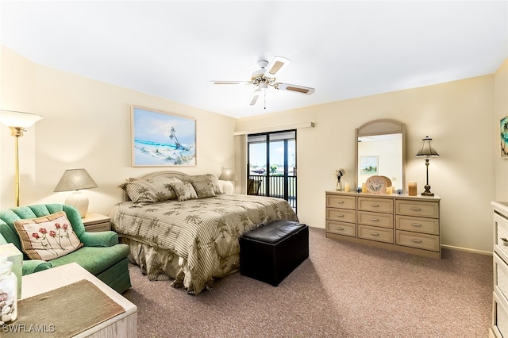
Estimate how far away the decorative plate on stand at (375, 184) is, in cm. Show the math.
Edge pixels: (365, 184), (387, 184)
True size ≈ 36.3 cm
Size in pixels = 387 - 365 = 22 px
Focal length ≈ 220 px
Distance from the camera = focal length × true size / size in pixels = 220 × 36.3 / 22 = 363.0 cm
